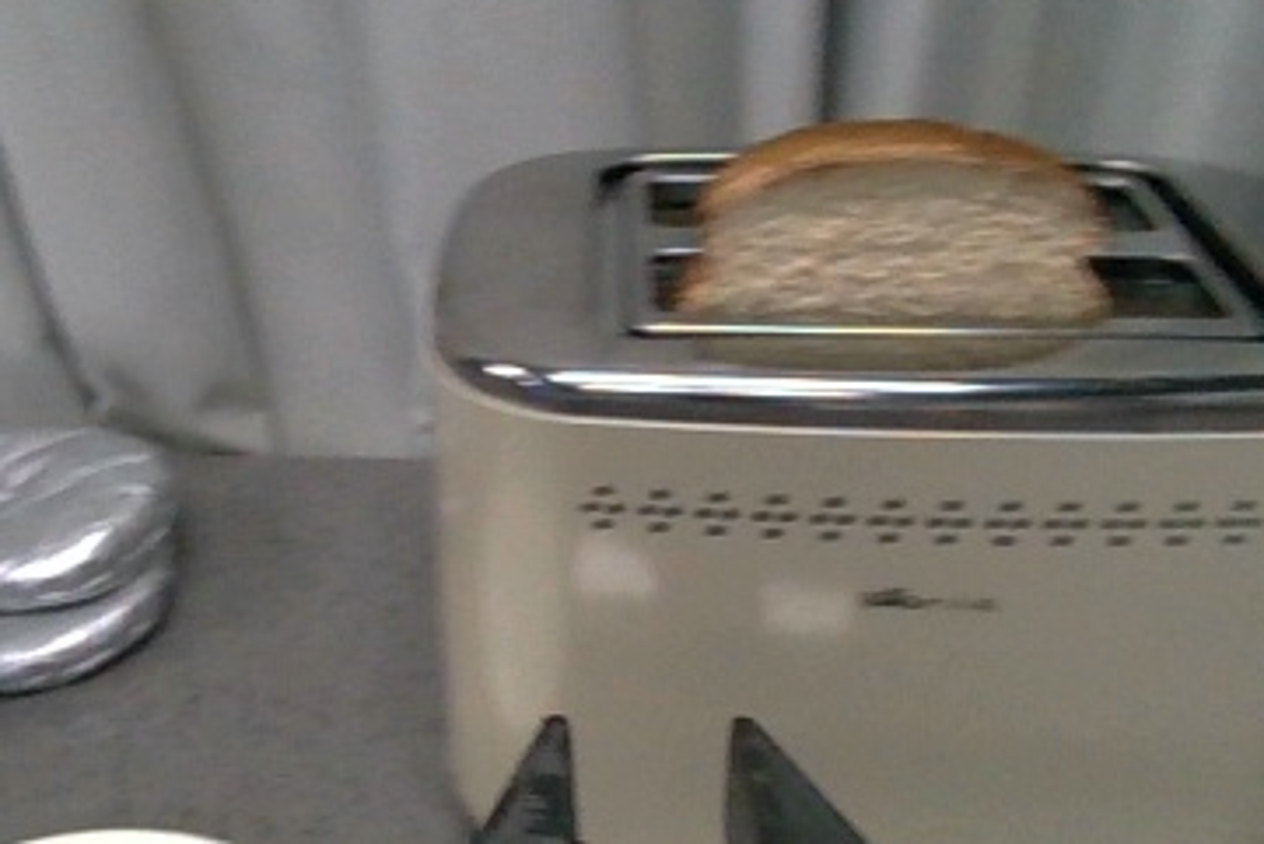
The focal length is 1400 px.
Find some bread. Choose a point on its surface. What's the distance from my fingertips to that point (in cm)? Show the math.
Where the fingertips would meet: at (612, 753), depth ≈ 10.0 cm
Bread: at (863, 222), depth ≈ 32.7 cm
Forward = object depth - fingertip depth = 32.7 - 10.0 = 22.7 cm
Right of the fingertips ≈ 7.7 cm
Down from the fingertips ≈ -7.4 cm
Total distance = √(forward² + right² + down²) = √(22.7² + 7.7² + (-7.4)²) = 25.1 cm
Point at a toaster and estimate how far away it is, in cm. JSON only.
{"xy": [1041, 590], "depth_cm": 33.2}
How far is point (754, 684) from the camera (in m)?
0.35
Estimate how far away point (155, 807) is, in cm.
44.9
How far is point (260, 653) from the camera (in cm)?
51.1
